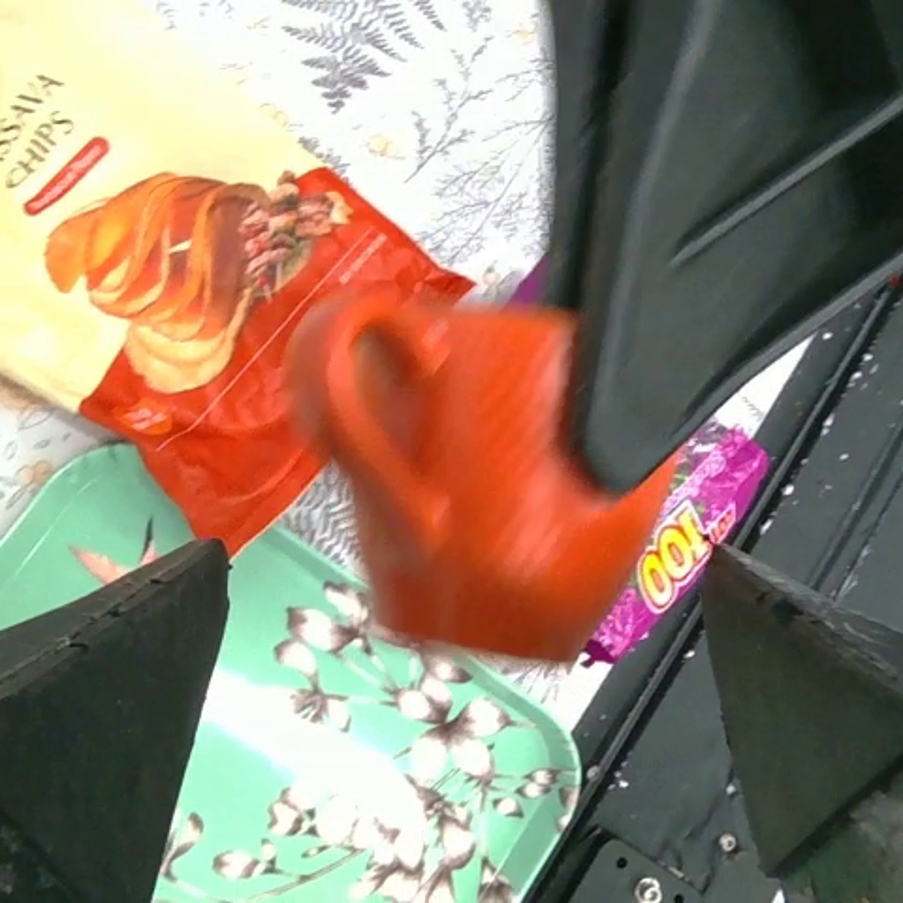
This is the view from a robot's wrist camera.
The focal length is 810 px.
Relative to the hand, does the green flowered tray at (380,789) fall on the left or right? Left
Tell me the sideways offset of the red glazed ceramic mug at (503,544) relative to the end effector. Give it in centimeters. Right by 0.7 cm
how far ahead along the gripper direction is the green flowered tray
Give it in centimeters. 5.4 cm
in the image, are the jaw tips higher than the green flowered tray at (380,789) Yes
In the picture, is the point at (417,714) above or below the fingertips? Below
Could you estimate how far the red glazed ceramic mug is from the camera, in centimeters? 12.2 cm
